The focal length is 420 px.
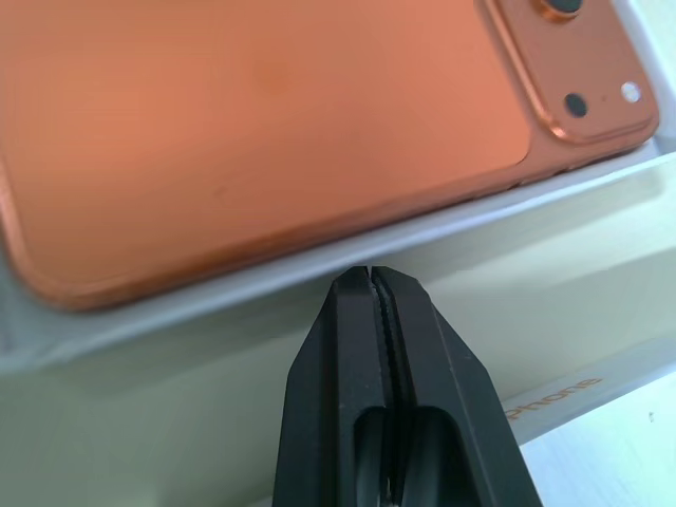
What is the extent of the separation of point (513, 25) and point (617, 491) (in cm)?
12.0

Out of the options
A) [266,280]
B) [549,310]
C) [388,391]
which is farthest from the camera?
[549,310]

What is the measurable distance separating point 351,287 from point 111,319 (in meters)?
0.045

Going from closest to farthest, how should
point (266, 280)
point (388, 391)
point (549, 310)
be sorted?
point (388, 391) → point (266, 280) → point (549, 310)

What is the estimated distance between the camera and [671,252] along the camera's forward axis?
0.436 ft

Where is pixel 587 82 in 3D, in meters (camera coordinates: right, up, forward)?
(0.065, 0.043, 0.105)

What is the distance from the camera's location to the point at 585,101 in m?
0.104

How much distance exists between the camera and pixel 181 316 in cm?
8.0

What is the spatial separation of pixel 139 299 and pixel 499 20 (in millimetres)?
105

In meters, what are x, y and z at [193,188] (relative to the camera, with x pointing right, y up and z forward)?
(-0.026, 0.012, 0.079)

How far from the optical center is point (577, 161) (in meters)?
0.102

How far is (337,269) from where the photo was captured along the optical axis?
0.300 ft

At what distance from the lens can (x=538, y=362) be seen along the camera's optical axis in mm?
109

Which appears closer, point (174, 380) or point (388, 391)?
point (388, 391)

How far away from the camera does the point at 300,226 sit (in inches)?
3.22

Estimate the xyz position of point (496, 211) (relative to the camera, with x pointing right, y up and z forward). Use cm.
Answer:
(3.9, 1.0, 9.9)

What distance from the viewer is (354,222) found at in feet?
0.279

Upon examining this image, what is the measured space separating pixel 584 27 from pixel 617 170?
1.52 inches

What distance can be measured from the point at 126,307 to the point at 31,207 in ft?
0.078

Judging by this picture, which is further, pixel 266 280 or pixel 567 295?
pixel 567 295

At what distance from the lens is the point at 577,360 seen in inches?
4.42

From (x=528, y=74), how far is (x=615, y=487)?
0.105 metres
